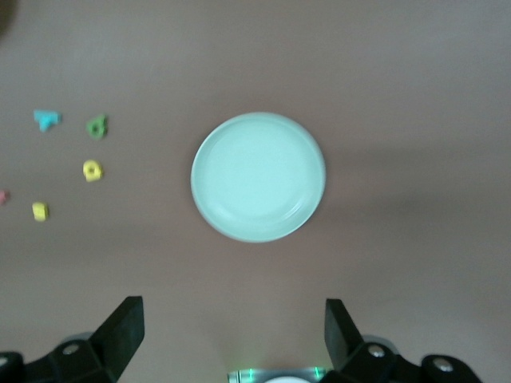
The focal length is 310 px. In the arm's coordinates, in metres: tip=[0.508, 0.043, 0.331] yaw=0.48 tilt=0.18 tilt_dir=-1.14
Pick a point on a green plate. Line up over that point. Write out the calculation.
Green plate: at (257, 176)
Going straight down, the gripper lands at: (250, 170)
Offset right in the image ≈ 0.012 m
Offset up in the image ≈ -0.010 m
Image right, in the arm's axes = (cos(yaw), sin(yaw)) = (cos(0.48), sin(0.48)) = (0.887, 0.462)
Image up, in the arm's axes = (-sin(yaw), cos(yaw)) = (-0.462, 0.887)
Move = offset right · image right + offset up · image up = 0.012 · (0.887, 0.462) + (-0.010) · (-0.462, 0.887) = (0.015, -0.003) m
New position = tip + move = (0.508, 0.043) + (0.015, -0.003) = (0.523, 0.040) m
Length of the move = √(0.015² + (-0.003)²) = 0.015 m
Lined up before the move (within 0.02 m)? 0.015 < 0.02, so yes
